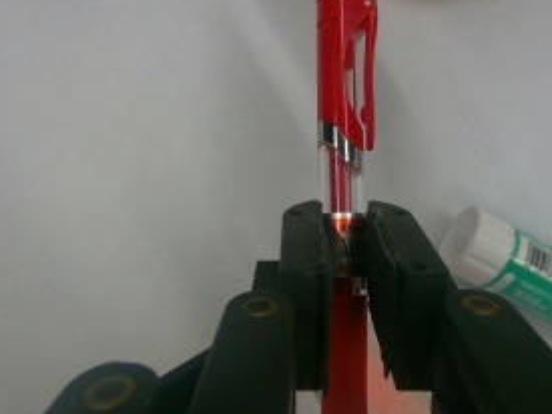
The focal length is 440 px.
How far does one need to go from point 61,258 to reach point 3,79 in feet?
0.21

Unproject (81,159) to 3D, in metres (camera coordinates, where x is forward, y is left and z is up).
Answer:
(0.156, 0.067, 0.016)

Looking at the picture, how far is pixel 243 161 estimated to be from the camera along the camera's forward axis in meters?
0.16

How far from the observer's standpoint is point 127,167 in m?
0.16

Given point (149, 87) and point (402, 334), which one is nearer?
point (402, 334)

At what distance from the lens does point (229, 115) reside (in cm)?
16.1

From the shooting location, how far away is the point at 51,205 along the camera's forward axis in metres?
0.15

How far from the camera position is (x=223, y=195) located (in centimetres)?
15.7

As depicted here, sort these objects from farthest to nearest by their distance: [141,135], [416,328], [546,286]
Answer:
[141,135], [546,286], [416,328]

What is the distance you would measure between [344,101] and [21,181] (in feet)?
0.39

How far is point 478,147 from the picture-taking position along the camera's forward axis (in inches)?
6.57

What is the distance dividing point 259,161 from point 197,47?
0.159ft

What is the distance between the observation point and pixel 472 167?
16.6 centimetres

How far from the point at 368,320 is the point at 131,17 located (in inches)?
5.45

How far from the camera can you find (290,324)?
0.06 meters

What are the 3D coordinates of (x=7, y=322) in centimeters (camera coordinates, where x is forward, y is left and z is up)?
(14.7, 8.8, -3.8)

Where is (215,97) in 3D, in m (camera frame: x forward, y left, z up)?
(0.162, 0.022, 0.040)

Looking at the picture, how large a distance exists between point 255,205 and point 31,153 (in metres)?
0.08

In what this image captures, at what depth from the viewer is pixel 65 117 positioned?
0.16 metres

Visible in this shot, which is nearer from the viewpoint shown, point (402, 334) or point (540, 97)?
point (402, 334)

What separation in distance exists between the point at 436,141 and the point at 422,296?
0.365ft

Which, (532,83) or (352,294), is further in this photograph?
(532,83)

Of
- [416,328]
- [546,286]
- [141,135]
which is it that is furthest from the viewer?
[141,135]
